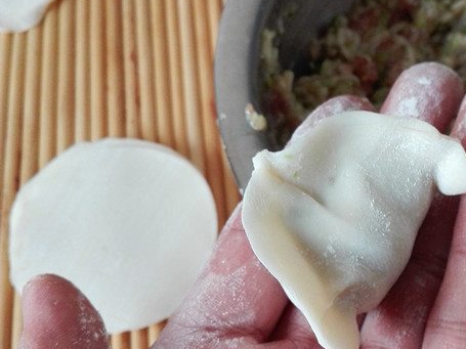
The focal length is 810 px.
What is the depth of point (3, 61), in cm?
31.6
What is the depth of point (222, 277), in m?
0.220
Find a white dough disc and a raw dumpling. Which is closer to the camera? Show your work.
White dough disc: at (116, 228), depth ≈ 28.3 cm
Raw dumpling: at (347, 213), depth ≈ 20.5 cm
Comparison: 20.5 < 28.3
Answer: raw dumpling
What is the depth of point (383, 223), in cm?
20.5
